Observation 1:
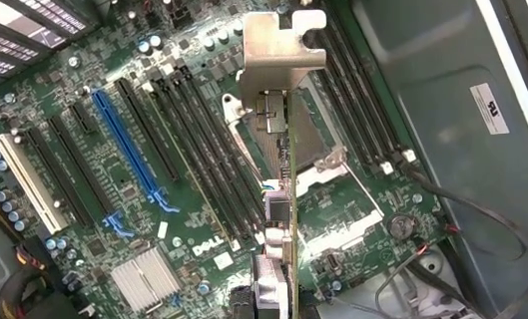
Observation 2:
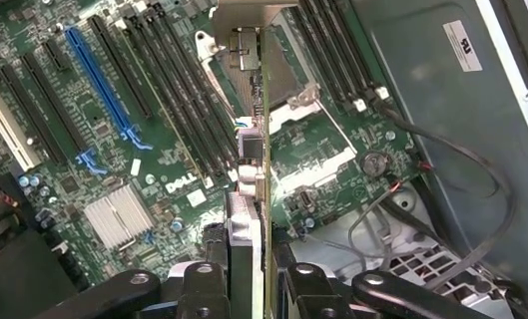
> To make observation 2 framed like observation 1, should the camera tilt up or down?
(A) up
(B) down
A
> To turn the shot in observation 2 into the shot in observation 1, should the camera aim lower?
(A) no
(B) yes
A
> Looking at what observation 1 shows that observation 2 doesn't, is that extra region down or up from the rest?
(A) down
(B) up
B
